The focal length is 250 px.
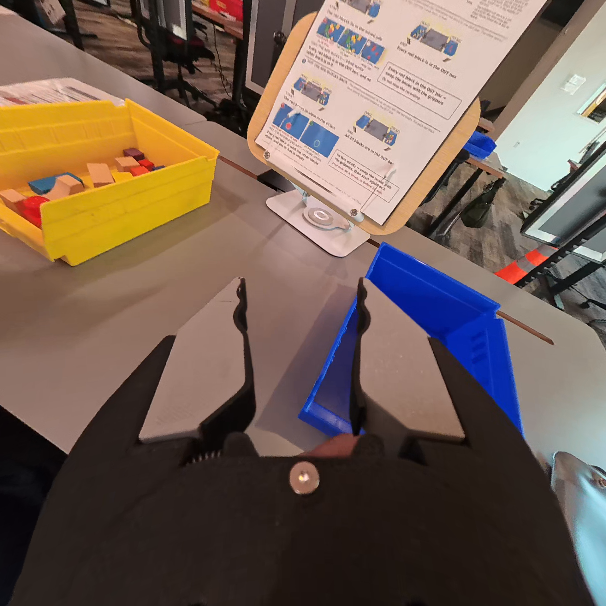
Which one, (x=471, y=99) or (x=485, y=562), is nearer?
(x=485, y=562)

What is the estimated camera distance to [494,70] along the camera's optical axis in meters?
0.35

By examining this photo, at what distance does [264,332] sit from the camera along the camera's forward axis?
14.44 inches

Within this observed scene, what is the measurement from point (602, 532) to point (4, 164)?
3.078 feet

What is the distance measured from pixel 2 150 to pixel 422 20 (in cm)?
63.2

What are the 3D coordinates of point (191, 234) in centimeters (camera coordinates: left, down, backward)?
(19.7, -12.0, -44.8)

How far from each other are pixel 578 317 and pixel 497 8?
3014 mm

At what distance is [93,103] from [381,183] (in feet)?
1.64

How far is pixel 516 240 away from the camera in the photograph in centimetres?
311.8

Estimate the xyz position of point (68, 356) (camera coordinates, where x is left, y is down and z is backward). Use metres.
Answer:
(0.255, 0.058, -0.276)

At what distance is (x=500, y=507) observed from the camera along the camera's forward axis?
0.05 metres

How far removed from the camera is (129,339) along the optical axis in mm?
306

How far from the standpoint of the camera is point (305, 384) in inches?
13.22

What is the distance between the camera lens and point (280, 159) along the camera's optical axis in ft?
1.47

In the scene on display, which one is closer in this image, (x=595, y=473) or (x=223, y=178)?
(x=595, y=473)

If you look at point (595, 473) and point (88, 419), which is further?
point (595, 473)

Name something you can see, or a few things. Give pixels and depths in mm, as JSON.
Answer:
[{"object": "bench", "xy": [164, 295], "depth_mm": 357}, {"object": "blue box", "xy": [442, 308], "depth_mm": 444}]

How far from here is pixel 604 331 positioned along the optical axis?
2.27m
